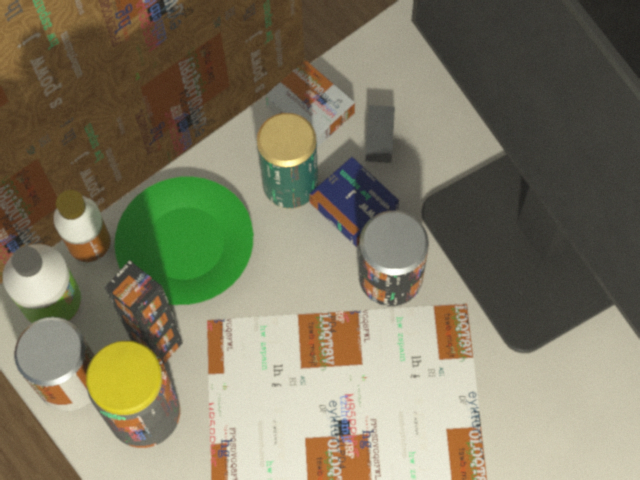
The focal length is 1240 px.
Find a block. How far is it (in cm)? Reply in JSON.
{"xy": [380, 134], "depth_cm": 146.9}
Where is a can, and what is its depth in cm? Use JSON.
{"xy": [288, 159], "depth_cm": 135.1}
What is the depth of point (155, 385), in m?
1.23
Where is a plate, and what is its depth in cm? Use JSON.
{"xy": [186, 238], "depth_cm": 144.5}
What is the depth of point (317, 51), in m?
2.49
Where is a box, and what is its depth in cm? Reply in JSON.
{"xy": [312, 100], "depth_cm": 148.4}
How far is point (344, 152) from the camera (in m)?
1.49
